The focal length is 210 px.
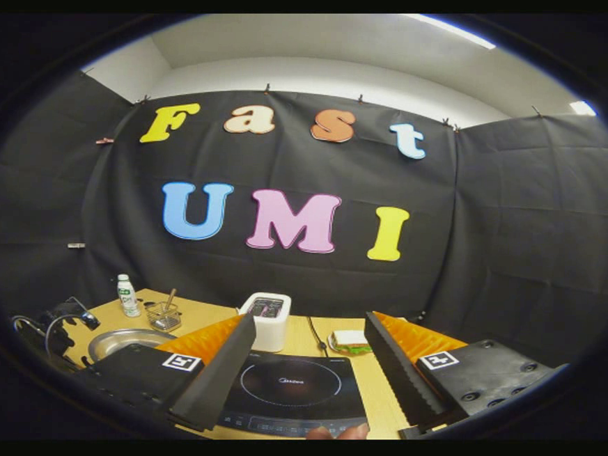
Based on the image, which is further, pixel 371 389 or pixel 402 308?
pixel 402 308

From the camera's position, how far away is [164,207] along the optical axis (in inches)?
33.21

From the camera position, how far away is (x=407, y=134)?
0.858 metres

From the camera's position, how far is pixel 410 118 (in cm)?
85.9

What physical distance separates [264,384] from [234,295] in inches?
25.75

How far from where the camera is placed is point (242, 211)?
903 mm

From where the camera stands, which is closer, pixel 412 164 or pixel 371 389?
pixel 371 389

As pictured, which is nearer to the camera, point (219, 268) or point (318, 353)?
point (318, 353)

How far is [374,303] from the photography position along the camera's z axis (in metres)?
0.900

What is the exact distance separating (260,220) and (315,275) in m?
0.359

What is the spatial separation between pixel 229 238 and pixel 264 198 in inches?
10.14

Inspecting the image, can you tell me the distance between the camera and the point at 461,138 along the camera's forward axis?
2.672ft

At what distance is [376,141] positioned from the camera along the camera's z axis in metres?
0.870

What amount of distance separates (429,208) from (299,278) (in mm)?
721

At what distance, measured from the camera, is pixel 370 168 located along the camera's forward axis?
2.875 ft

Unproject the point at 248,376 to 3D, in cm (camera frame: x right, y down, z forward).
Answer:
(-12.4, 36.1, 32.7)

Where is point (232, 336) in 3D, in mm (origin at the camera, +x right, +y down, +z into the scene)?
(-42, 70, 101)

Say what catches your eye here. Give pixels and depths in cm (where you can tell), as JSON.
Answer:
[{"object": "cooktop", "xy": [288, 387], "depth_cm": 31.1}, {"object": "pot", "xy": [127, 340]}]
